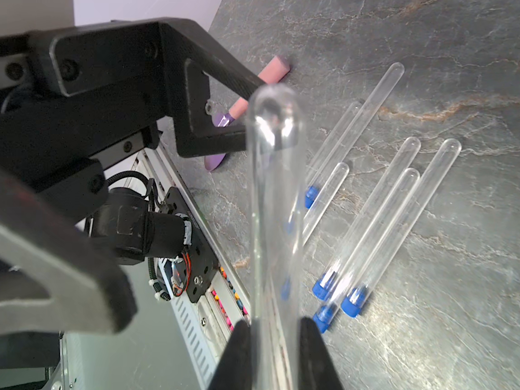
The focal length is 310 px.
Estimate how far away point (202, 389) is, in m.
0.381
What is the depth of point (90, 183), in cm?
12.6
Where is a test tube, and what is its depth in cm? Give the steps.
Pixel: (376, 263)
Opposite edges: (345, 312), (454, 139)
Apparent size = √((454 - 345)² + (312 - 139)²) = 204 px
Actual size ≈ 16.1 cm
Distance from the camera = focal length · actual size / apparent size = 310 · 16.1 / 204 = 24.5 cm
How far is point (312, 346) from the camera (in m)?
0.080
